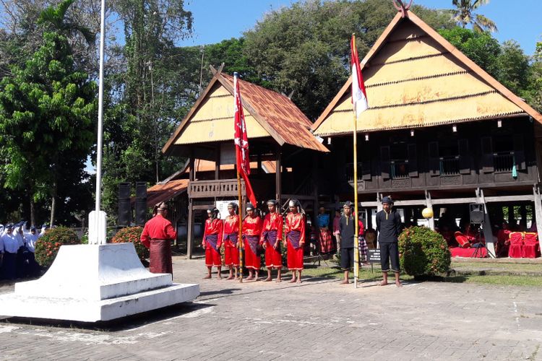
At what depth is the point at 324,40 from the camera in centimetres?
3900

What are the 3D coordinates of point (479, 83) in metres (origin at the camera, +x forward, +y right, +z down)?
(20.48, 8.12, -3.78)

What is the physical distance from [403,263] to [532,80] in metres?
26.1

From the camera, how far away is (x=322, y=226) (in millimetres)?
20375

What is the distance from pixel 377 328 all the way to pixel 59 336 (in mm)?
4423

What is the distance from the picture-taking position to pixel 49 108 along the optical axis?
22562 mm

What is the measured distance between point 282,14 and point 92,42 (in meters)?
18.3

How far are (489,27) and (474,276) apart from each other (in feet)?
124

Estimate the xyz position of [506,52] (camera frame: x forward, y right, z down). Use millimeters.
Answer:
(33719, 15118, -8219)

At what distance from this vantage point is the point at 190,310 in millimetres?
9125

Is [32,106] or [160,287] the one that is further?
[32,106]

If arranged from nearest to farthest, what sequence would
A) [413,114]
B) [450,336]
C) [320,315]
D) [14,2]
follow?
[450,336] → [320,315] → [413,114] → [14,2]

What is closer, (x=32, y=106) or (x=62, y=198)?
(x=32, y=106)

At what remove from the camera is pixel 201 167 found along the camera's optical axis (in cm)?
2988

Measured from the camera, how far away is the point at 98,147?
31.6 feet

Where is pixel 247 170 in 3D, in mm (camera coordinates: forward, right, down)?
(13258, -592, -264)

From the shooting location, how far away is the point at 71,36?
29953 mm

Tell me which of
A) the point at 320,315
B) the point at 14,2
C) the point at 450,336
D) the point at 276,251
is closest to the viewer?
the point at 450,336

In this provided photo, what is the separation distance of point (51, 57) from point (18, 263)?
1188cm

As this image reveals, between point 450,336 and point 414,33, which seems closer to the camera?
point 450,336

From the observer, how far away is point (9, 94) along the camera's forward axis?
2195 cm

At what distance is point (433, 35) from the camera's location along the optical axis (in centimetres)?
2139

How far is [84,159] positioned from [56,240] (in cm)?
1511
